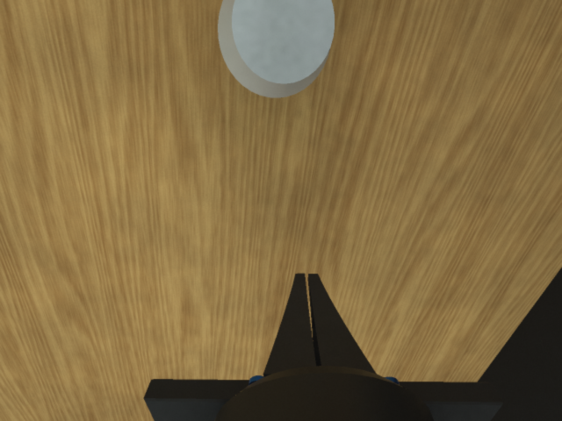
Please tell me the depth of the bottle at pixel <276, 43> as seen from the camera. Looks like 82 millimeters.
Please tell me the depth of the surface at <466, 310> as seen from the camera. Looks like 288 millimeters.
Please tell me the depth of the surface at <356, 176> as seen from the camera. Looks like 205 millimeters.
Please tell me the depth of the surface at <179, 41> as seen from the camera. Looks like 156 millimeters.
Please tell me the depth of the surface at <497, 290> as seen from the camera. Looks like 279 millimeters.
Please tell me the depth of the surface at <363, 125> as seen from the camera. Looks like 188 millimeters.
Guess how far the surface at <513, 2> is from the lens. 163 millimeters.
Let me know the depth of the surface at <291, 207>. Maybe 212 millimeters.
